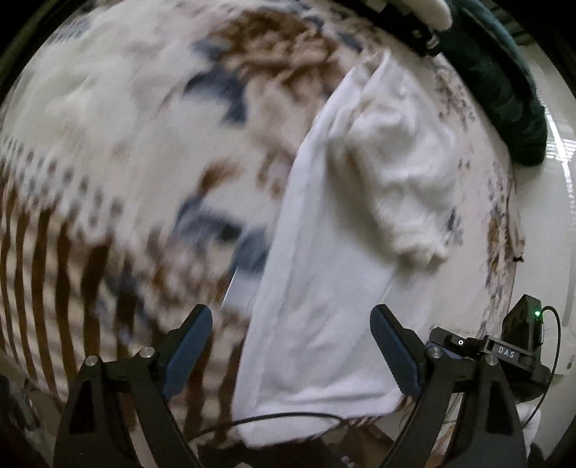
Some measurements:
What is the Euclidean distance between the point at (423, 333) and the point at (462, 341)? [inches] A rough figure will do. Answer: 2
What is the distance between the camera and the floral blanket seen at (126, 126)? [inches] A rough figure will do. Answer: 4
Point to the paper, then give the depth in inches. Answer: not in view
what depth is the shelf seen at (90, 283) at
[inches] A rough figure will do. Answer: no shelf visible
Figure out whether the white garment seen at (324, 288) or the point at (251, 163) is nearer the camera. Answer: point at (251, 163)
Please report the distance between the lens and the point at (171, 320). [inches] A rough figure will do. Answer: 5
